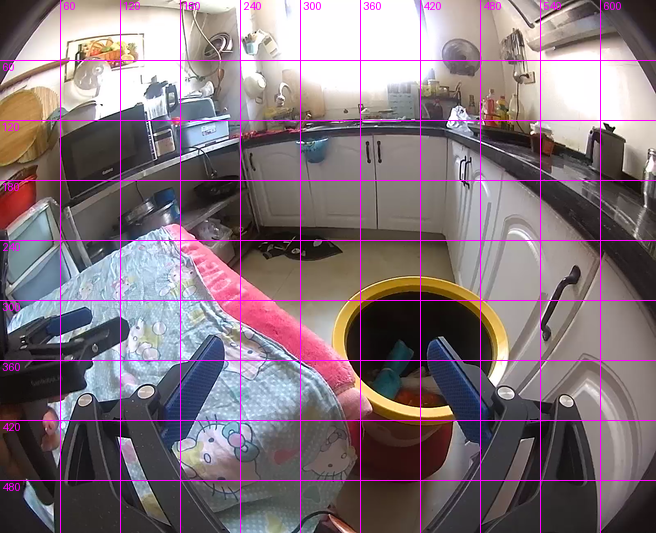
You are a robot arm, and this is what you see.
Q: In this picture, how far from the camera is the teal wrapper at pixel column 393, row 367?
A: 45.5 cm
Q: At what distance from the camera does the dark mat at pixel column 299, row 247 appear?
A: 162.6 cm
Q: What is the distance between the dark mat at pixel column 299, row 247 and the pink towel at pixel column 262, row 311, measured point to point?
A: 129.8 cm
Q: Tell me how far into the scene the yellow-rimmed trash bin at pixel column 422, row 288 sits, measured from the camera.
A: 43.1 cm
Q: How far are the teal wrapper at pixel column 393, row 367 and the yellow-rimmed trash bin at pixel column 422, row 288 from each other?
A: 16.7 cm
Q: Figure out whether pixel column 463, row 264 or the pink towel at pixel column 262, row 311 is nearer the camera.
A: The pink towel at pixel column 262, row 311
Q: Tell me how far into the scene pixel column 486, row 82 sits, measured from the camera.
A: 113.7 cm
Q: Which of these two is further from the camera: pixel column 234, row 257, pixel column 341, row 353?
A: Pixel column 234, row 257
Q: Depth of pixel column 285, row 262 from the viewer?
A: 152.8 cm
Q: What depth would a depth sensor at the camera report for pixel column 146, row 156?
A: 73.3 cm
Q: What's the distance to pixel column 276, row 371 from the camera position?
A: 26.1 cm
